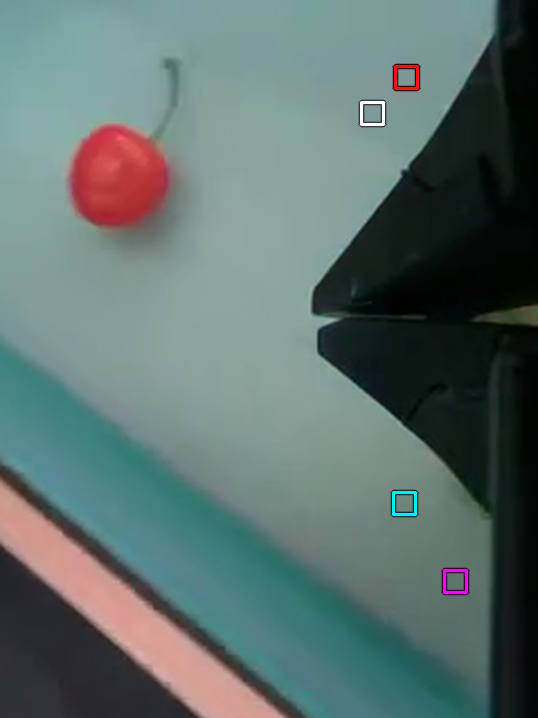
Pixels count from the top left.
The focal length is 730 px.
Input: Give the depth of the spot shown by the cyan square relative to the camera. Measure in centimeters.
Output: About 15.9 cm.
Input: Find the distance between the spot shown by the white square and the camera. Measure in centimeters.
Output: 18.6 cm from the camera.
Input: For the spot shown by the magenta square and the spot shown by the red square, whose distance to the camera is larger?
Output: I'd go with the spot shown by the red square.
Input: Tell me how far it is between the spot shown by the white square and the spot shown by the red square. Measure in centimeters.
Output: roughly 1.2 cm
